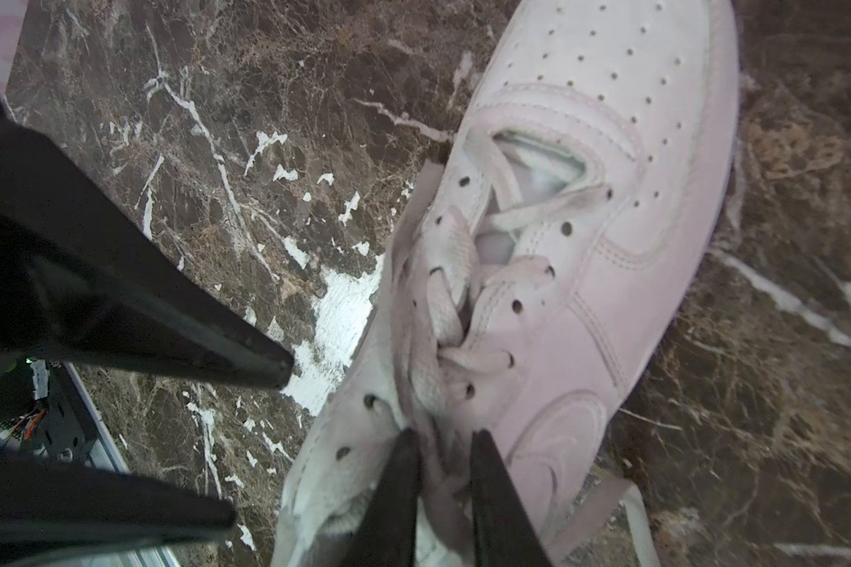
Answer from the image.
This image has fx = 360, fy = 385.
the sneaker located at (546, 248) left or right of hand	Right.
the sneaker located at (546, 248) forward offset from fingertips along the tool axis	30 mm.
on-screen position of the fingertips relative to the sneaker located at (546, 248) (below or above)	Below.
